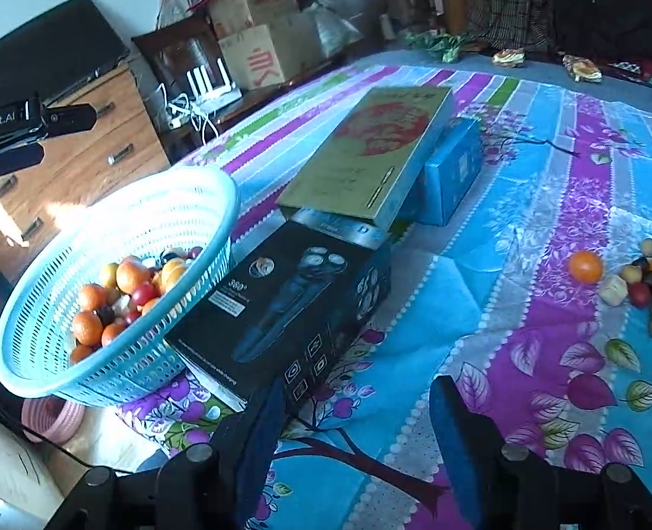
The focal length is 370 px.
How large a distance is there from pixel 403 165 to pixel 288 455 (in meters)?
0.278

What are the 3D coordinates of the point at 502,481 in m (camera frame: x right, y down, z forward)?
(0.039, 0.048, 0.064)

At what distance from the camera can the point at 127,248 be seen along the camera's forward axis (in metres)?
0.492

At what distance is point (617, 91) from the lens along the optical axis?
0.722 m

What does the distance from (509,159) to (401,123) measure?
244mm

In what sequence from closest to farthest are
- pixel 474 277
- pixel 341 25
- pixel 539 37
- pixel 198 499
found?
pixel 198 499 → pixel 474 277 → pixel 539 37 → pixel 341 25

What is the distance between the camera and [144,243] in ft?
1.631

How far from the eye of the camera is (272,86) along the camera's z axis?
159.9 cm

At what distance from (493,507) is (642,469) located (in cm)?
25.4

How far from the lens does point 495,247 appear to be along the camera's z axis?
373 millimetres

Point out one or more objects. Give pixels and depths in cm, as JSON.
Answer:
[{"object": "blue box", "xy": [454, 175], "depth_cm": 41.7}, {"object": "red emblem", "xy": [371, 152], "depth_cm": 37.3}, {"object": "striped floral bedsheet", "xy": [537, 181], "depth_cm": 45.5}, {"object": "single orange tangerine", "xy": [586, 267], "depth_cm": 31.0}, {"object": "black rectangular shaver box", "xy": [289, 306], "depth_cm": 26.5}]

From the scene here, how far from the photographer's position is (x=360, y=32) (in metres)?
1.898

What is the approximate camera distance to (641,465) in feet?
0.544

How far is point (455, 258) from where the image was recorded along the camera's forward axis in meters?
0.374

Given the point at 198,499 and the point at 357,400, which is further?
the point at 357,400

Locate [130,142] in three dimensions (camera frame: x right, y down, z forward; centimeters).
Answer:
(-73.6, -46.3, 116.7)

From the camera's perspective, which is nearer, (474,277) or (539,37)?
(474,277)

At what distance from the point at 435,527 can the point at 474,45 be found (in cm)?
195.9
